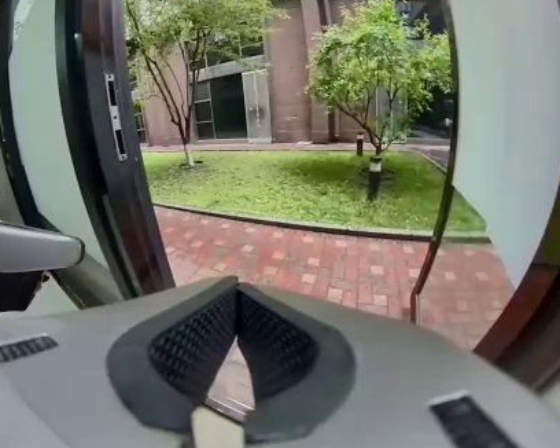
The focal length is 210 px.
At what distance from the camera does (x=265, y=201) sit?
2.57 metres

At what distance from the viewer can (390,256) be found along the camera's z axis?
1.64 meters

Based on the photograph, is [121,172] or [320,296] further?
[320,296]

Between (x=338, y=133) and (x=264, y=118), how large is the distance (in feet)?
8.34

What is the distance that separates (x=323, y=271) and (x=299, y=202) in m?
1.12

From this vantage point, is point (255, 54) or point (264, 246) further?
point (255, 54)

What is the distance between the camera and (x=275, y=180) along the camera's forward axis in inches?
126.73

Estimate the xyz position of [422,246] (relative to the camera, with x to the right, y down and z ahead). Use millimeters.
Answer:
(1212, 234, 1697)

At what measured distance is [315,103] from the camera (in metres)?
5.56

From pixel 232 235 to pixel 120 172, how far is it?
1710 mm

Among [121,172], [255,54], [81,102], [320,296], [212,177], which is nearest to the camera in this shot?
[81,102]

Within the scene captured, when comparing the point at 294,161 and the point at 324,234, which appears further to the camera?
the point at 294,161

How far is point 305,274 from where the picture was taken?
1537mm

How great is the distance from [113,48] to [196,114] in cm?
840.3

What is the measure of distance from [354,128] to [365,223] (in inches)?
186.19

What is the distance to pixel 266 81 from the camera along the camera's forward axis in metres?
5.71

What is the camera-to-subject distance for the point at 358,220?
208.6cm

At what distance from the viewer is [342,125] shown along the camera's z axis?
5.72m

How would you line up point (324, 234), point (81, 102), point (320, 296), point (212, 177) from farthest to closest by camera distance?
point (212, 177)
point (324, 234)
point (320, 296)
point (81, 102)

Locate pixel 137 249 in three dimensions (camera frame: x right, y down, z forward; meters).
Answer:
(-0.283, 0.065, 0.362)

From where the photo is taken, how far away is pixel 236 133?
698.2cm

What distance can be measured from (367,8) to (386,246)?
2.92 metres

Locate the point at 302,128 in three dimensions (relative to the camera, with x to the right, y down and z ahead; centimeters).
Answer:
(82.1, -301.7, 621.6)
